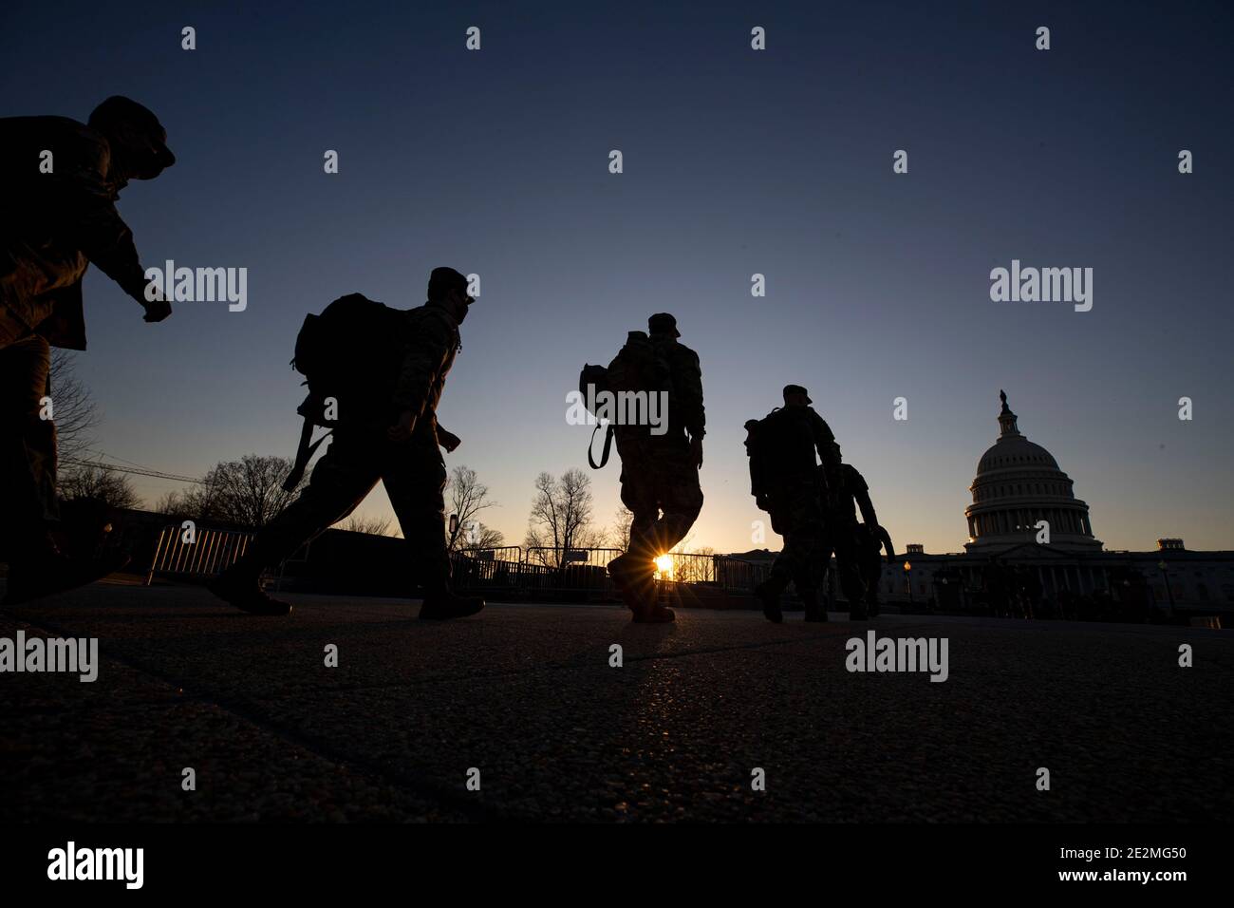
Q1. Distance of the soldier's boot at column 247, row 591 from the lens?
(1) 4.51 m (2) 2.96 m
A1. (2)

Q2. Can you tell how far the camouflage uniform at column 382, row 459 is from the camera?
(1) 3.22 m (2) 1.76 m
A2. (1)

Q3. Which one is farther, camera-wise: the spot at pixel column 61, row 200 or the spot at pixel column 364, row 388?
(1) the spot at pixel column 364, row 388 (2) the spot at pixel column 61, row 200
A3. (1)

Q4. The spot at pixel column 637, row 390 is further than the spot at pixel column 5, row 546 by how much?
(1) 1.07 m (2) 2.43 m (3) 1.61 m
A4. (3)

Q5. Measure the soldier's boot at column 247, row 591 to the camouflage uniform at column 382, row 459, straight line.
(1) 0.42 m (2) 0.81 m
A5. (2)

